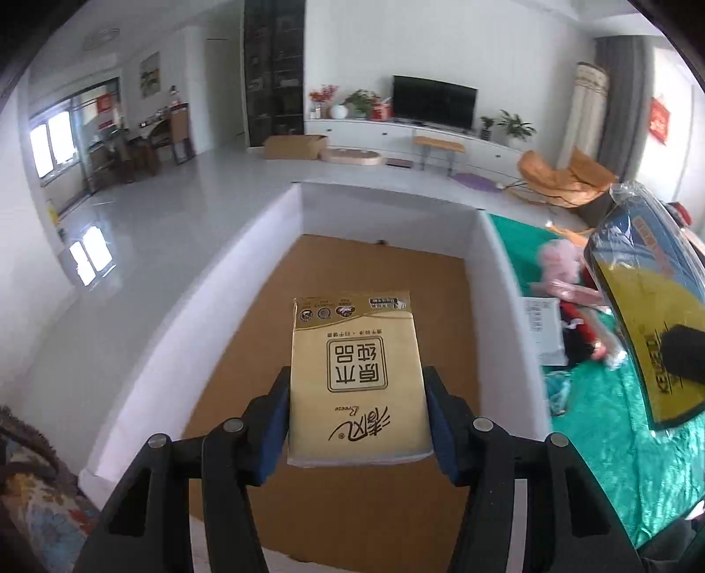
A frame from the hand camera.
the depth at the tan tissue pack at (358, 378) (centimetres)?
10.4
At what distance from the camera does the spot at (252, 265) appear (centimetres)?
34.3
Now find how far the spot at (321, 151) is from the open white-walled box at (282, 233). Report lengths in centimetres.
256.6
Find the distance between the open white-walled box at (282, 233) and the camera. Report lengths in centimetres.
40.3
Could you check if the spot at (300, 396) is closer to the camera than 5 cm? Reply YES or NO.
NO
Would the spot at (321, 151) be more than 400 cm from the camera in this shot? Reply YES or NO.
NO
